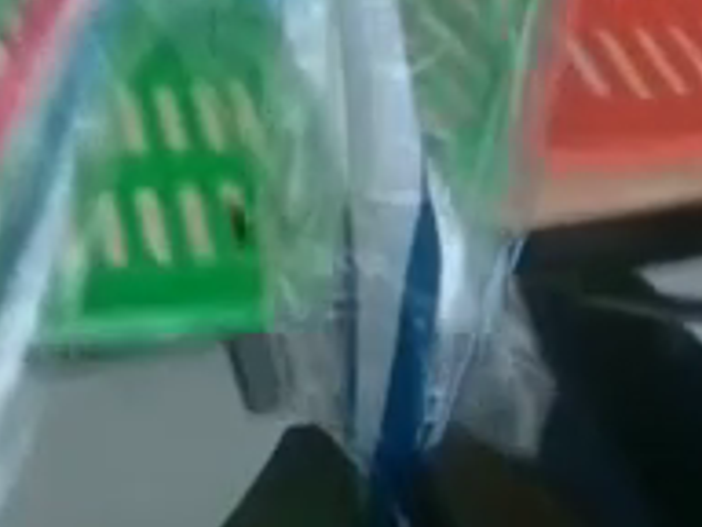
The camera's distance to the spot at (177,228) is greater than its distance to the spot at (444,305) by 4 inches.
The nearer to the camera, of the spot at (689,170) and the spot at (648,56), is the spot at (648,56).
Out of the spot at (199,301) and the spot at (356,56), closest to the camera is the spot at (356,56).
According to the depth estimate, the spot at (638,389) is 12 inches from the camera.
